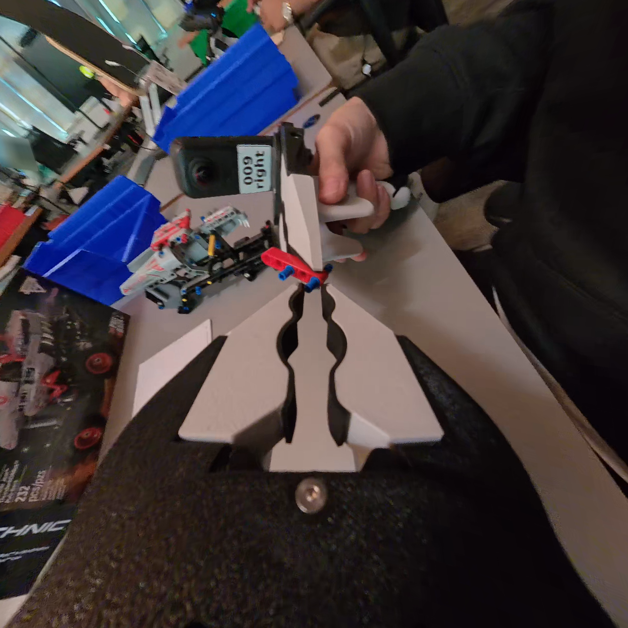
Between the surface at <0, 479> and the surface at <299, 157>, the one more in the foreground is the surface at <299, 157>.
The range from the camera to the surface at <460, 542> is 44 millimeters.
The surface at <241, 387> has a depth from the camera of 76 millimeters.
The straight-line distance between the surface at <524, 159> and the surface at <321, 428> is 294 millimeters.
Relative to the camera, the surface at <524, 159> sits at a depth of 237 millimeters.
